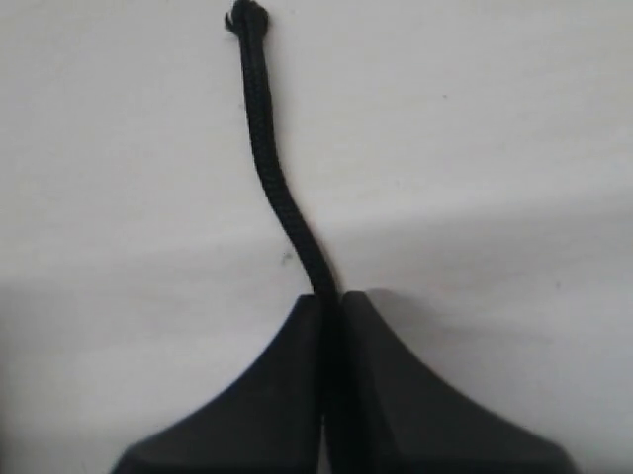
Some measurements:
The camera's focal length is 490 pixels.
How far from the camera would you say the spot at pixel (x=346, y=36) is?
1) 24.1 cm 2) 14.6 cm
2)
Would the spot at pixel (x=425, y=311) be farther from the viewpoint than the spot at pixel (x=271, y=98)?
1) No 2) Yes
1)
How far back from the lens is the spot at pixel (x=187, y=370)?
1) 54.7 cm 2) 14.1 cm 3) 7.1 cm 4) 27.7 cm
2)
